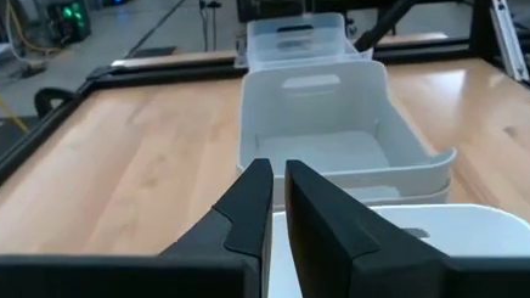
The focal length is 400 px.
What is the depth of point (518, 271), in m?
0.04
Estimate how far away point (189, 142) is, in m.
0.54
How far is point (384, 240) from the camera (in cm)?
6.4
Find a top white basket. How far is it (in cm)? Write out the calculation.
Pixel: (291, 41)
Endpoints: (247, 46), (347, 35)
Span in the image = √((347 - 247)² + (46 - 35)²) = 101 px
Actual span ≈ 14.6 cm
Distance from the camera = focal length × actual span / span in the image = 400 × 14.6 / 101 = 57.8 cm
